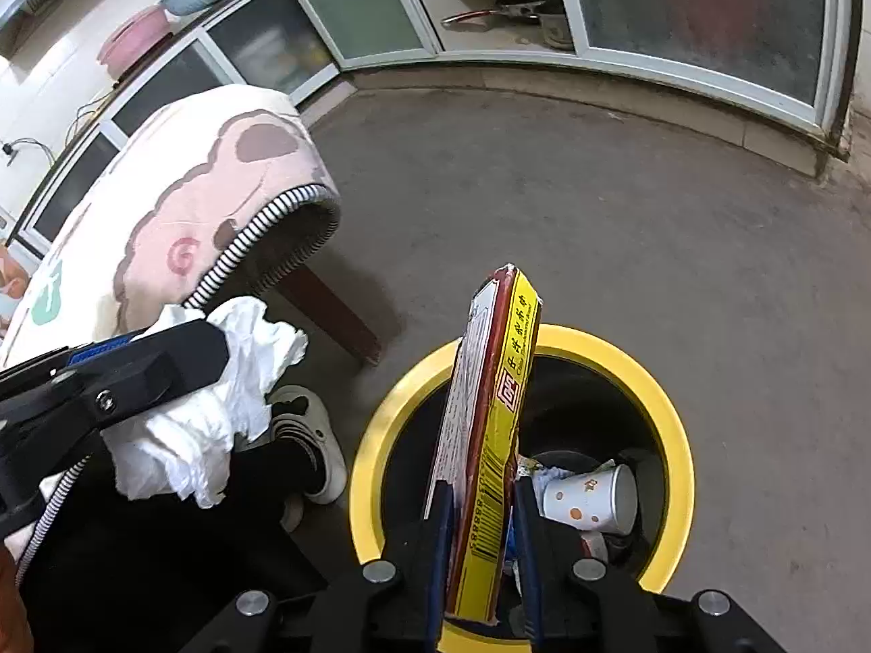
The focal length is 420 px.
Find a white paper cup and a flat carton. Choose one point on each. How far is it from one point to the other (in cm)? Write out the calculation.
White paper cup: pixel (592, 500), depth ≈ 38.1 cm
Flat carton: pixel (491, 439), depth ≈ 11.6 cm
Gap in the image plane ≈ 14.1 cm
Depth gap = 38.1 − 11.6 = 26.5 cm
Straight-line distance = √(gap in the image plane² + depth gap²) = √(14.1² + 26.5²) = 30.0 cm
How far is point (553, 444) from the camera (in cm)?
50.2
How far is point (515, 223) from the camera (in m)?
0.768
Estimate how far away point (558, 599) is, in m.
0.073
